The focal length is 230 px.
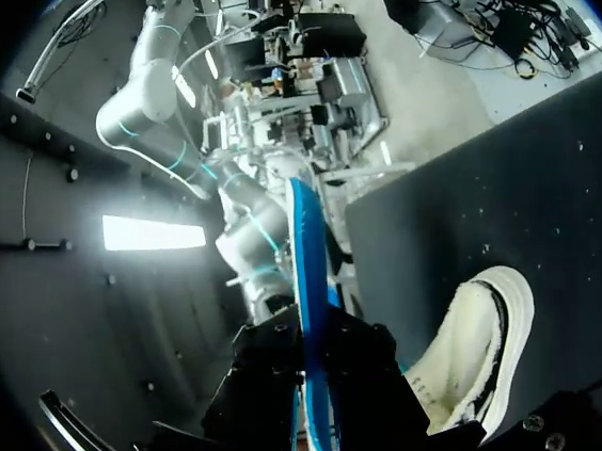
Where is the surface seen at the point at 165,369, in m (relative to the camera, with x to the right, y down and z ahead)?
(-1.996, 2.074, 2.342)

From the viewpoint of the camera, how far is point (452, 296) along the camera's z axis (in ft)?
0.76

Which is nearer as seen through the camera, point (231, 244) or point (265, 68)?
point (231, 244)

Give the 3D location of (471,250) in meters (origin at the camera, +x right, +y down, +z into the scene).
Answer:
(0.181, 0.026, 0.190)

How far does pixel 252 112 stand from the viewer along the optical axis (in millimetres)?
1814

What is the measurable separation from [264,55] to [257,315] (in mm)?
2109

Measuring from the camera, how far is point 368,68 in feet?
5.16

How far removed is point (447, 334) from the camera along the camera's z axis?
6.42 inches

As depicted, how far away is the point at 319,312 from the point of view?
8.5 centimetres

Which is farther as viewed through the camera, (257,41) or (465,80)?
(257,41)

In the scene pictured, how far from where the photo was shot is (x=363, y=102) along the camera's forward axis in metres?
1.72

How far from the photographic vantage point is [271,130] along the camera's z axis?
3.51 meters

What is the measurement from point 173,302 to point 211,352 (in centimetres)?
155.5

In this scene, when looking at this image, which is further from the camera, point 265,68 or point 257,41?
point 265,68

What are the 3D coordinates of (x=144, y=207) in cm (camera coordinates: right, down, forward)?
(-222.6, -25.7, 264.2)

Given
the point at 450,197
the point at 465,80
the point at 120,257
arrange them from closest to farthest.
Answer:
the point at 450,197 → the point at 465,80 → the point at 120,257

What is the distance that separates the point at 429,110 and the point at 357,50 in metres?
1.08

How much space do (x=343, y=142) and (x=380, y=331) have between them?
290.3cm

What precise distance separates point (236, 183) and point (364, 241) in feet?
1.17

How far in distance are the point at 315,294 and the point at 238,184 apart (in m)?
0.48

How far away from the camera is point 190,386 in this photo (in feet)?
8.86

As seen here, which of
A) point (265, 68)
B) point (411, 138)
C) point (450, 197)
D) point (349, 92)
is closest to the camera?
point (450, 197)

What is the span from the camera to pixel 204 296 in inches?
165.05
